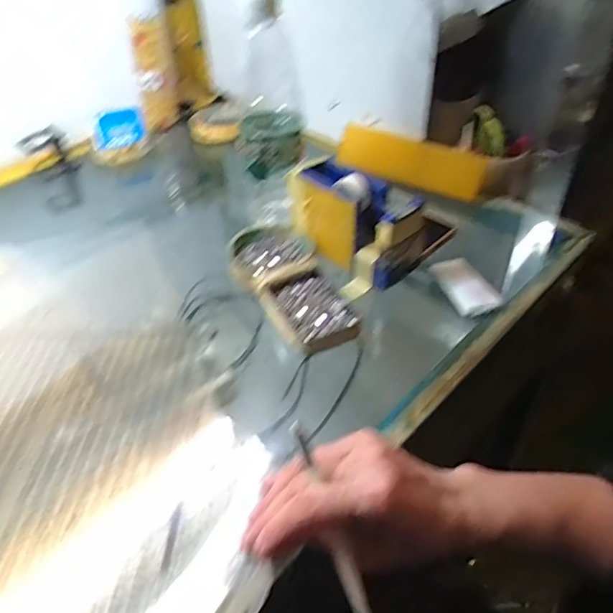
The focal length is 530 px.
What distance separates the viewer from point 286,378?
2.112 feet

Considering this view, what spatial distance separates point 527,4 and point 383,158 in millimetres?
227

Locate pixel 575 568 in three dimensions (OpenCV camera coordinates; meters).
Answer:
(0.172, 0.168, 0.341)

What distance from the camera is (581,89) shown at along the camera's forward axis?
717 mm

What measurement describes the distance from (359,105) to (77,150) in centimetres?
39.1

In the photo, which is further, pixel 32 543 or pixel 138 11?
pixel 138 11

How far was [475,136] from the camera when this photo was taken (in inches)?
24.58

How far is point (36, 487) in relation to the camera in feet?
1.178

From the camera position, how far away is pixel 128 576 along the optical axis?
12.20 inches

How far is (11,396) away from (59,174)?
0.408 m

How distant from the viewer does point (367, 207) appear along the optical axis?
0.485 meters

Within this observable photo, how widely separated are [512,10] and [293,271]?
1.344 ft

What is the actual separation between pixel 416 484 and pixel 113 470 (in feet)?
0.672

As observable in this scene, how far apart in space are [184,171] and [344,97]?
0.356 m

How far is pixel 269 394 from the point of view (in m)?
0.637

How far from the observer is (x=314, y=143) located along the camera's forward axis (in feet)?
2.437

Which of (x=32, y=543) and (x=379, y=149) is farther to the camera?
(x=379, y=149)

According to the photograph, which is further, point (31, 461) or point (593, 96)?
point (593, 96)

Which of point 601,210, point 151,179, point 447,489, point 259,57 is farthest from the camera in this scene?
point 601,210

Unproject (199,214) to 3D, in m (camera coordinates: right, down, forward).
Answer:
(-0.197, -0.169, 0.985)

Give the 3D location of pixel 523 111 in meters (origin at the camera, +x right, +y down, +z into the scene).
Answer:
(0.322, -0.289, 0.790)

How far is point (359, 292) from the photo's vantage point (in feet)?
1.643

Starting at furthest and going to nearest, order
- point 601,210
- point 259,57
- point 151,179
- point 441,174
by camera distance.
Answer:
1. point 601,210
2. point 151,179
3. point 259,57
4. point 441,174
